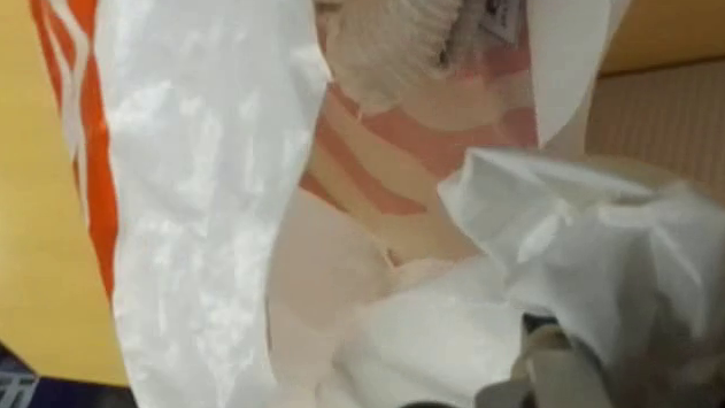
What's the camera depth reading for the point at <527, 171>? No need to be exact.
15 cm
Using depth, how far is the point at <46, 149> from the point at <568, 179>? No need to be exact.
61 cm
Distance from the point at <68, 324> to the point at <610, 241>? No need to be exact.
87 cm
Looking at this photo, is the point at <56, 120> or the point at <610, 241> farther from where the picture was taken?
the point at <56, 120>
